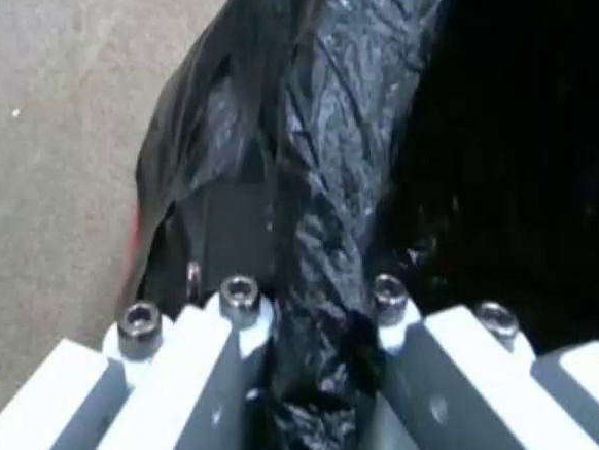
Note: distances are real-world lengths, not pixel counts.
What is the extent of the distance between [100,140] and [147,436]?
0.471 metres

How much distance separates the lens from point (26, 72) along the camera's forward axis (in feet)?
1.552

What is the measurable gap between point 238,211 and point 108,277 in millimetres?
384

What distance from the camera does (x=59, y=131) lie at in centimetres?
47.2

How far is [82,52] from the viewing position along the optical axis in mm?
511

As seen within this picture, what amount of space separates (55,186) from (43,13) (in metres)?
0.157

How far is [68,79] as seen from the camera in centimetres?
49.4

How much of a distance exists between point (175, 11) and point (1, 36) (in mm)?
199

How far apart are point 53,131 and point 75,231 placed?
0.273 ft

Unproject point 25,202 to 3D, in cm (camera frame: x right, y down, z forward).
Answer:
(-25.2, -1.5, 43.6)

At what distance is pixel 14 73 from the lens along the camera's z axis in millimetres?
467

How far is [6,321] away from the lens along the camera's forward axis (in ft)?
1.318

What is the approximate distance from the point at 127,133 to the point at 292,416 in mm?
468

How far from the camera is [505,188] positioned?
240 millimetres

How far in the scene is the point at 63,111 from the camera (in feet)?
1.575

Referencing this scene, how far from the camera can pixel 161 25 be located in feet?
1.876

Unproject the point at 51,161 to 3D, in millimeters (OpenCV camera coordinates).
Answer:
(-239, -46, 460)

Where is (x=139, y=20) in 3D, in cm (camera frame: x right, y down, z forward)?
(-18.6, -17.9, 55.9)
